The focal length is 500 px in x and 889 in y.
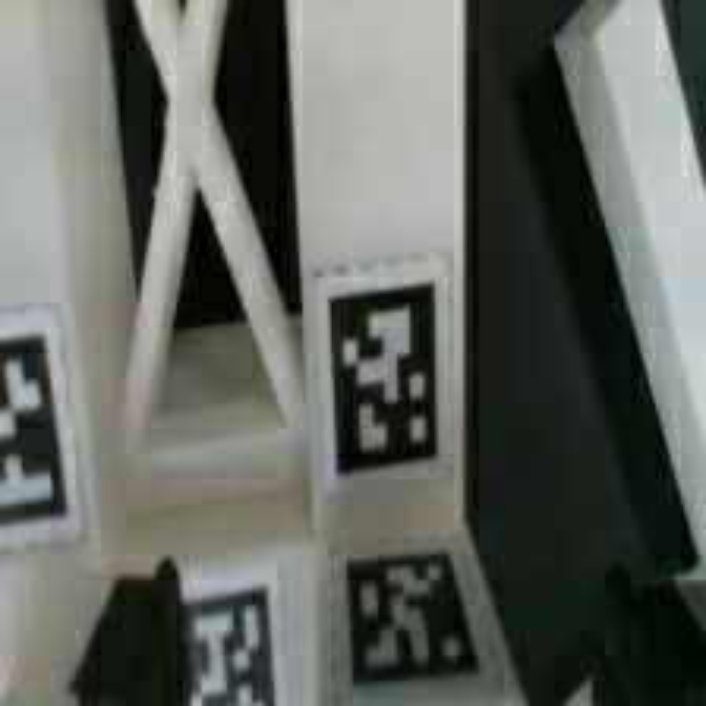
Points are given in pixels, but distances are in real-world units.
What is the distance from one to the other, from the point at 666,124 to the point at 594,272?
0.150 ft

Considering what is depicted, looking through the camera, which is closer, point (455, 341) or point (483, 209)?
point (455, 341)

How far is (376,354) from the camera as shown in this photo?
0.094 meters

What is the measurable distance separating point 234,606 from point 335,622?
0.086ft

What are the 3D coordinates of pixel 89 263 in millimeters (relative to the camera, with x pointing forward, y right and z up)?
(96, -52, 9)

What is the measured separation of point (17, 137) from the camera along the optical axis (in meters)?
0.084

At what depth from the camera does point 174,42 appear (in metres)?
0.091

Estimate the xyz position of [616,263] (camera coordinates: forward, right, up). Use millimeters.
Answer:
(197, 102, 19)

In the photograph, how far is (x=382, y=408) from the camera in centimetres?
9.6

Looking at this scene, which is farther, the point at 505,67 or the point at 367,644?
the point at 505,67

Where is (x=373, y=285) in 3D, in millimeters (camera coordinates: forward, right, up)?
(92, 3, 7)

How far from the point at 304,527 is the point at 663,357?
0.504 ft

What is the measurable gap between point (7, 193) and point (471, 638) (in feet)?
0.290

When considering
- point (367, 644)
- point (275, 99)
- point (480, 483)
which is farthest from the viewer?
point (480, 483)

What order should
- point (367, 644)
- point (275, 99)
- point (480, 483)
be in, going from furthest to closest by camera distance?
point (480, 483) > point (275, 99) > point (367, 644)

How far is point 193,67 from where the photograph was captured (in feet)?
0.300

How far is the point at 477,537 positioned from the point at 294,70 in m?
0.160

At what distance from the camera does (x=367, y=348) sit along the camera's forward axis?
0.094m

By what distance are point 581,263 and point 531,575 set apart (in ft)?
0.260

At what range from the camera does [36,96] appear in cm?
8.3

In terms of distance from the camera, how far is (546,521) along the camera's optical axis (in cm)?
21.6

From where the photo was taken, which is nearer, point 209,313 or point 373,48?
point 373,48

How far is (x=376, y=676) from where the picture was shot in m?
0.077
